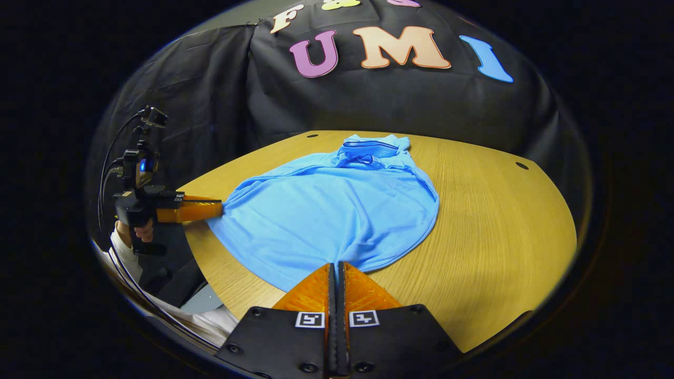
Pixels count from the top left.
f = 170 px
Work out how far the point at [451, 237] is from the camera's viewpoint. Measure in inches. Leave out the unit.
6.5
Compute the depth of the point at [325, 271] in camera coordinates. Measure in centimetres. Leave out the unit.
12.2
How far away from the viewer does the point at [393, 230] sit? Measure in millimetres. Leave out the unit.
189
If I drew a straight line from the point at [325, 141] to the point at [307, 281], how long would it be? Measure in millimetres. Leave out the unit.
552
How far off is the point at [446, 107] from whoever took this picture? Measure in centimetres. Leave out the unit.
45.8
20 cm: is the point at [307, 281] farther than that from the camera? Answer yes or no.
No.
